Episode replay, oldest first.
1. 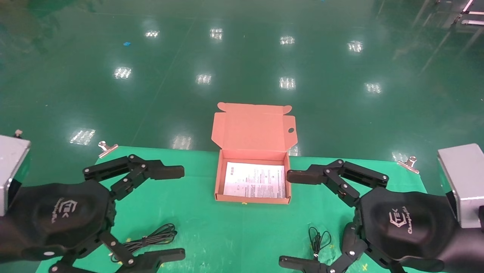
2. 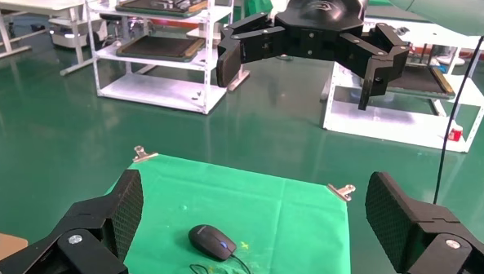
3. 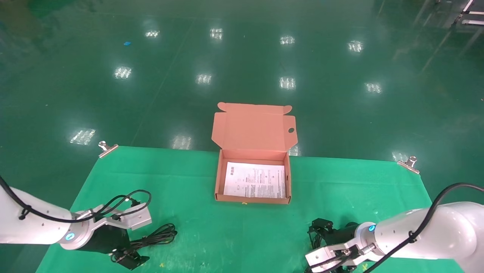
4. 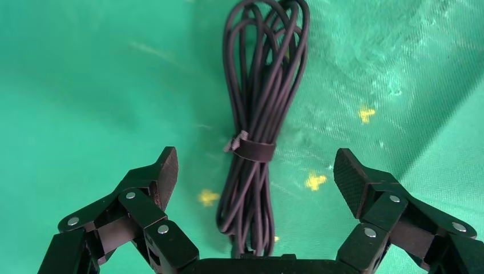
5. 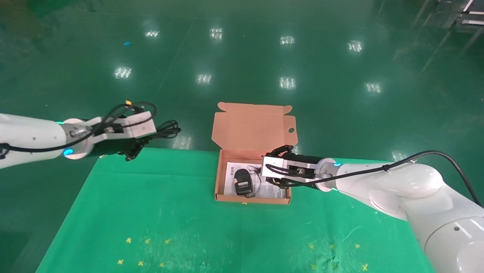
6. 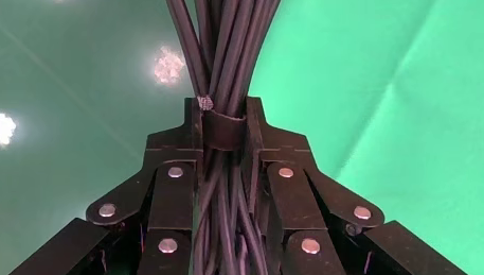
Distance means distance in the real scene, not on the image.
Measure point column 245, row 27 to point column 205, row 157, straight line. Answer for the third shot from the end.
Taking depth into account, point column 245, row 27 and point column 205, row 157 are 3.8 in apart.
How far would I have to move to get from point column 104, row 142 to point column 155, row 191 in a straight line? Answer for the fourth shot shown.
Going straight from point column 104, row 142 to point column 155, row 191 covers 3.9 in.
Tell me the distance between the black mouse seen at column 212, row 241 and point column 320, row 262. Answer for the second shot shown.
The segment joining the black mouse seen at column 212, row 241 and point column 320, row 262 has a length of 8.8 in.
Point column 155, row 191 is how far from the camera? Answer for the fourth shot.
Point column 155, row 191 sits 4.7 in from the camera.
